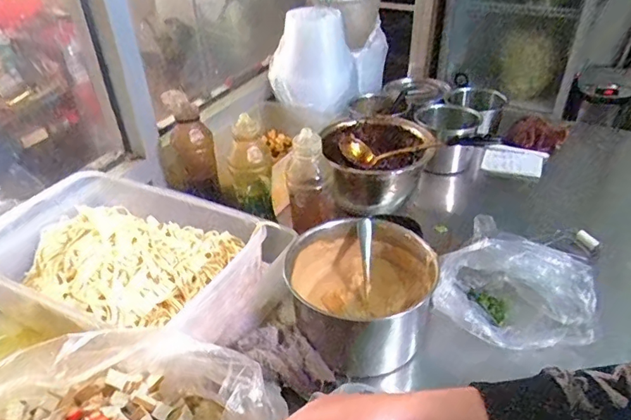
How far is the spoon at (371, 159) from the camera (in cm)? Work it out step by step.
Edges: (339, 140), (500, 143)
True size across the line of sight ≈ 29.8 cm
Apparent size = √((500 - 339)² + (143 - 140)²) = 161 px
Focal length ≈ 490 px
Distance from the camera = focal length · true size / apparent size = 490 · 29.8 / 161 = 90.7 cm
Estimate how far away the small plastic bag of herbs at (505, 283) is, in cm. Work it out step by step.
Edges: (440, 258), (594, 328)
True size across the line of sight ≈ 22.8 cm
Apparent size = √((594 - 440)² + (328 - 258)²) = 169 px
Distance from the camera = focal length · true size / apparent size = 490 · 22.8 / 169 = 66.1 cm
